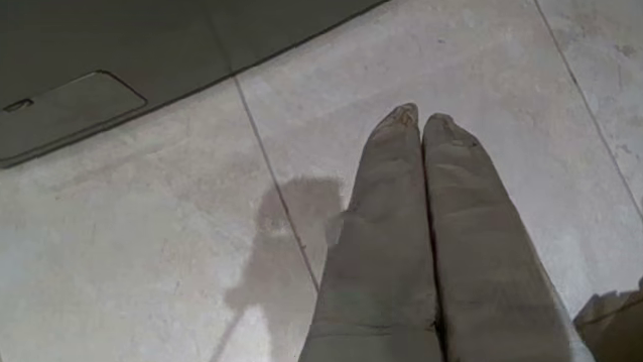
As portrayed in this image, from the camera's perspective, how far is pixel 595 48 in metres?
0.697

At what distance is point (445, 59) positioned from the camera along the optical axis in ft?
2.346

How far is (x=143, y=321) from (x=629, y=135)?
1.821ft

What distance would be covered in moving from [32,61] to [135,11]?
0.088m

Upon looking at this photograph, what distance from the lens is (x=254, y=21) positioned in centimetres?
61.1

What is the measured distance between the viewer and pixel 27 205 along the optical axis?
0.720 m

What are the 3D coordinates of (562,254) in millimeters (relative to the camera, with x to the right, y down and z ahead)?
(251, 77, 667)

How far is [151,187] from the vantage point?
2.359 feet

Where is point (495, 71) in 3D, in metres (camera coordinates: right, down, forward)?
(0.190, -0.121, 0.706)

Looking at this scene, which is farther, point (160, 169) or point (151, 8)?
point (160, 169)

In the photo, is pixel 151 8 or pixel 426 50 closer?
pixel 151 8

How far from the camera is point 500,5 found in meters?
0.716

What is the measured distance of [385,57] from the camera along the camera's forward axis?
0.724m

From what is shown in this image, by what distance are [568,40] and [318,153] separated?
0.991ft

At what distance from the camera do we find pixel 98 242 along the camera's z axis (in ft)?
2.344

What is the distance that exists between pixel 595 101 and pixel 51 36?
53.2 cm

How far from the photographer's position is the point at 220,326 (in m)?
0.696

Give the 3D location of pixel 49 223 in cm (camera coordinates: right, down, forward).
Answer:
(-29.3, 4.6, 71.8)

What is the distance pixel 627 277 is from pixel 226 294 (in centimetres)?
42.1

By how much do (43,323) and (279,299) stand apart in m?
0.254

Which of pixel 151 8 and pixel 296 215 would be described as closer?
pixel 151 8
